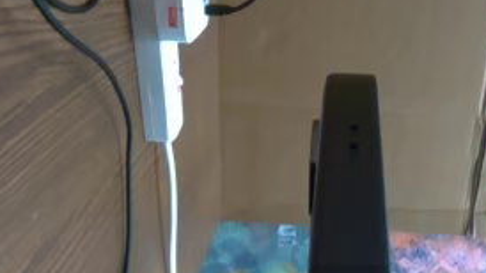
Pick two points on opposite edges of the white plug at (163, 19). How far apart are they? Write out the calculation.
Physical size ≈ 6.5 cm
Edges: (131, 23), (207, 15)
Apparent size = sqrt((207 - 131)^2 + (23 - 15)^2) = 76 px
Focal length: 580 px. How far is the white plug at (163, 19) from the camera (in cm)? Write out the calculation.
Depth = focal length * physical size / apparent size = 580 * 6.5 / 76 = 49.6 cm
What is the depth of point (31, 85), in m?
0.332
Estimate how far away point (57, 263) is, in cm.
38.4
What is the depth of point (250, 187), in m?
1.030
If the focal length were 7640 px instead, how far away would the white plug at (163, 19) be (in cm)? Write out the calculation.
Depth = focal length * physical size / apparent size = 7640 * 6.5 / 76 = 653.4 cm
